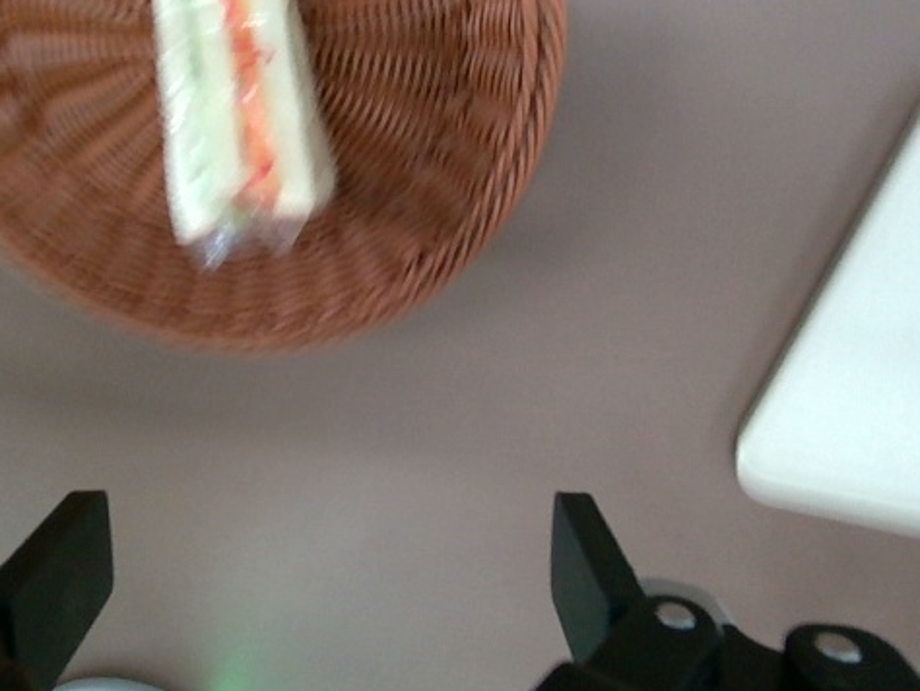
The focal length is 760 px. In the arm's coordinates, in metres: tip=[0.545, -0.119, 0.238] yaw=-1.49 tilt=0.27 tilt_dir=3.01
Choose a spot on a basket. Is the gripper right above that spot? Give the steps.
Basket: pixel (408, 20)
Spot straight below the gripper: (391, 171)
Offset right in the image ~ 0.009 m
Offset up in the image ~ 0.073 m
Image right, in the arm's axes = (cos(yaw), sin(yaw)) = (cos(-1.49), sin(-1.49)) = (0.081, -0.997)
Image up, in the arm's axes = (-sin(yaw), cos(yaw)) = (0.997, 0.081)
Move = offset right * image right + offset up * image up = 0.009 * (0.081, -0.997) + 0.073 * (0.997, 0.081) = (0.074, -0.003) m
Goal = tip + move = (0.545, -0.119) + (0.074, -0.003) = (0.619, -0.122) m
Distance to move = sqrt(0.074**2 + (-0.003)**2) = 0.074 m
Lined up (within 0.02 m)? 0.074 >= 0.02, so no
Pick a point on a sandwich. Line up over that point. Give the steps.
Sandwich: pixel (233, 59)
Spot straight below the gripper: (391, 171)
Offset right in the image ~ -0.053 m
Offset up in the image ~ 0.069 m
Image right, in the arm's axes = (cos(yaw), sin(yaw)) = (cos(-1.49), sin(-1.49)) = (0.081, -0.997)
Image up, in the arm's axes = (-sin(yaw), cos(yaw)) = (0.997, 0.081)
Move = offset right * image right + offset up * image up = -0.053 * (0.081, -0.997) + 0.069 * (0.997, 0.081) = (0.065, 0.058) m
Goal = tip + move = (0.545, -0.119) + (0.065, 0.058) = (0.610, -0.061) m
Distance to move = sqrt(0.065**2 + 0.058**2) = 0.087 m
Lined up before moving (within 0.02 m)? 0.087 >= 0.02, so no
